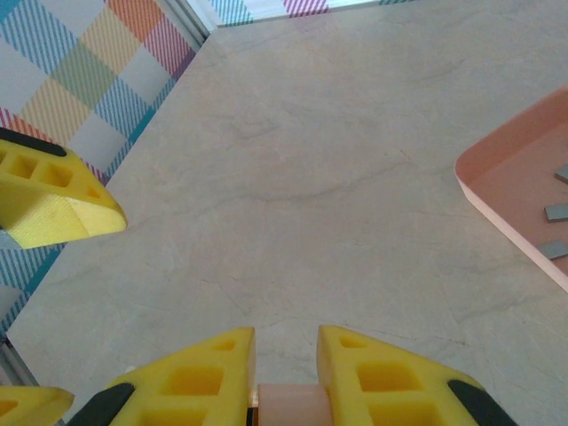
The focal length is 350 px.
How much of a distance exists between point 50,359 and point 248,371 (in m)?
0.56

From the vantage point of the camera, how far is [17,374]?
514 mm

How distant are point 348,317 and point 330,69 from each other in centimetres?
35.7

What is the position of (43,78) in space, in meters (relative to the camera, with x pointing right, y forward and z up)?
(-0.406, 0.594, 0.233)

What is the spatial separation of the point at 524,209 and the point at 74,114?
70.9 centimetres

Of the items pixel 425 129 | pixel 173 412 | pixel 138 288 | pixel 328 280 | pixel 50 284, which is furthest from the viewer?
pixel 50 284

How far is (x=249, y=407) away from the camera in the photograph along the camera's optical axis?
7.3 cm

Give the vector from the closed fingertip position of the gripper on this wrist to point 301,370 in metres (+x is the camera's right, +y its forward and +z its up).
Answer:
(0.018, 0.230, -0.110)

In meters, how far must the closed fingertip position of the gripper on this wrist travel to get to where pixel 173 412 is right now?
0.04

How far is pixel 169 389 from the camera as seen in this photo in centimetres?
6.7

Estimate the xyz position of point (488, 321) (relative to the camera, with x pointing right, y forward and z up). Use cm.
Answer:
(16.4, 27.2, -8.5)

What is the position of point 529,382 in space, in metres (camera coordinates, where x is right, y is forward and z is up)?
(0.176, 0.244, -0.119)

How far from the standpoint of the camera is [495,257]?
0.954 feet

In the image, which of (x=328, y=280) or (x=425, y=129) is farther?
(x=425, y=129)

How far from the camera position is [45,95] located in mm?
602

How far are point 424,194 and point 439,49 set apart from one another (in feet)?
0.69

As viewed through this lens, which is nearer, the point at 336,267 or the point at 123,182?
the point at 336,267

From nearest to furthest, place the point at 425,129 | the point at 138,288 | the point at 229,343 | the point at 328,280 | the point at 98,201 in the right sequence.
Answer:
the point at 229,343 → the point at 98,201 → the point at 328,280 → the point at 425,129 → the point at 138,288

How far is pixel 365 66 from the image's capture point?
0.48 meters

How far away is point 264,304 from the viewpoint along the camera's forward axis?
374mm

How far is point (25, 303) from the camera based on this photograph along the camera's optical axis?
64.8 centimetres

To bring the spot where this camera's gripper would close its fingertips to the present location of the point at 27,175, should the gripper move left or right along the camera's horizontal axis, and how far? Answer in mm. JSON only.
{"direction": "left", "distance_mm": 106}

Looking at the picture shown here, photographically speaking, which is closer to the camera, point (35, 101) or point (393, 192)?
point (393, 192)

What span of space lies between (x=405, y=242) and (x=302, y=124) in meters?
0.23

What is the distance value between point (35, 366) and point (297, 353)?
418 mm

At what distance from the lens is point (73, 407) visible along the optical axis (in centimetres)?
43.1

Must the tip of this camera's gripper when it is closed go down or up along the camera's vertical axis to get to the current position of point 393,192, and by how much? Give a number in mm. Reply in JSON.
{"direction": "up", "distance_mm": 58}
